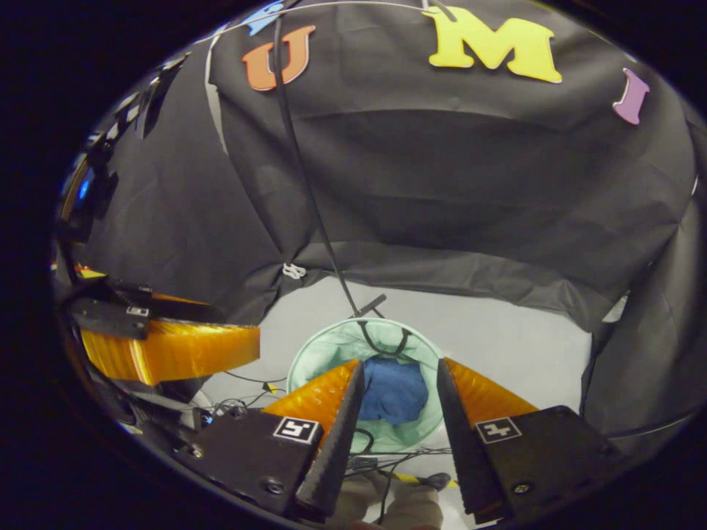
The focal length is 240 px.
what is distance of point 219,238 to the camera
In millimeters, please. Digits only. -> 875
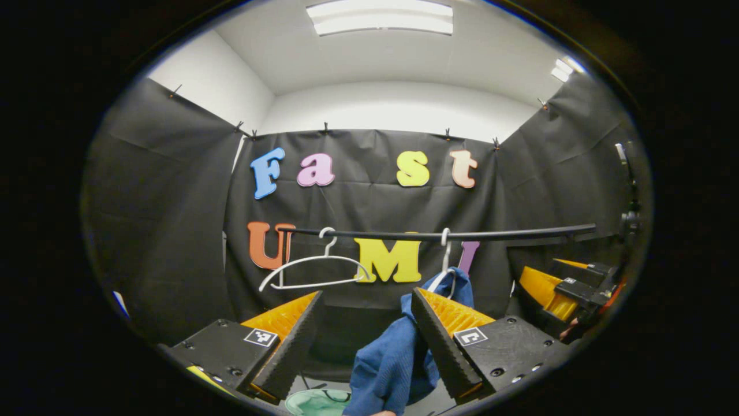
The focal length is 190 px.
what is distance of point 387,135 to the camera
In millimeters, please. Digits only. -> 932
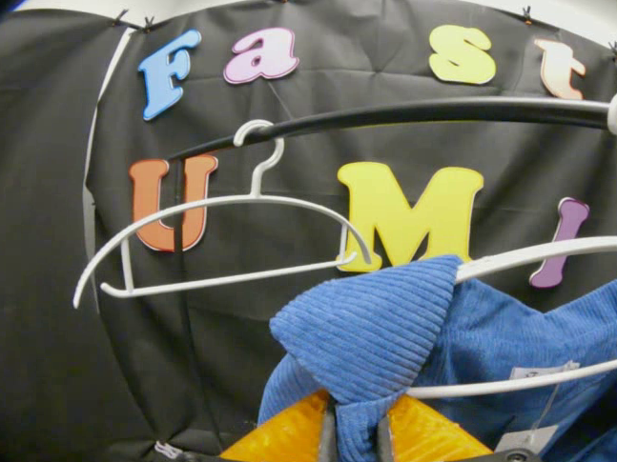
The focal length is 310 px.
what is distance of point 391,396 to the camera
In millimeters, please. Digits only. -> 105
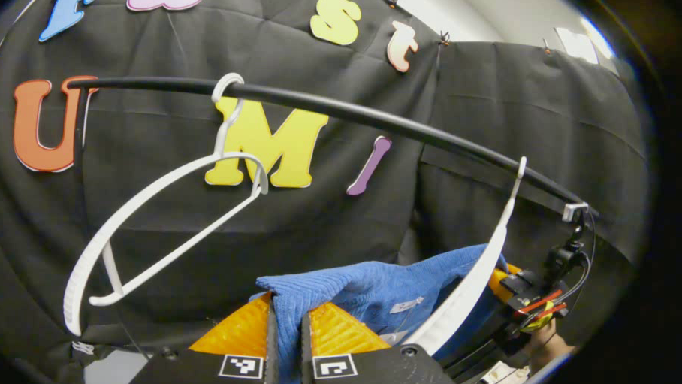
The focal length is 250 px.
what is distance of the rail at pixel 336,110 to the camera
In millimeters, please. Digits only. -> 178
